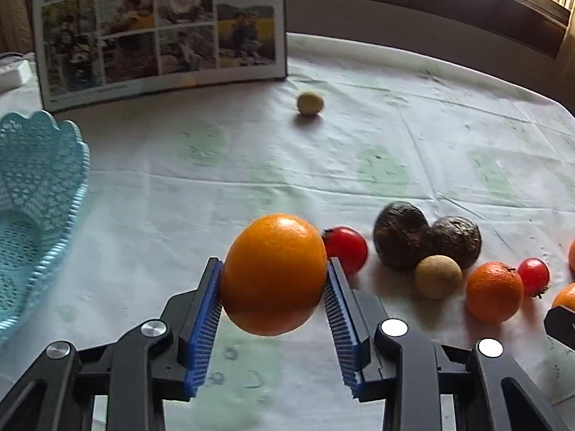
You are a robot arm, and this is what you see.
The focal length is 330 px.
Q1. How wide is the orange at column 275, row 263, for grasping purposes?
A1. Width-wise, the orange at column 275, row 263 comes in at 3.6 centimeters.

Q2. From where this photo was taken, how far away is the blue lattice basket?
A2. The blue lattice basket sits 17.0 centimeters from the camera.

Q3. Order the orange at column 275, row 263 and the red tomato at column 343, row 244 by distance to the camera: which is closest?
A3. For the orange at column 275, row 263 versus the red tomato at column 343, row 244, closer to the camera is the orange.

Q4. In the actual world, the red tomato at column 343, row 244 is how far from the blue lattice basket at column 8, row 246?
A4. As the crow flies, the red tomato at column 343, row 244 to the blue lattice basket at column 8, row 246 is 22.4 centimeters.

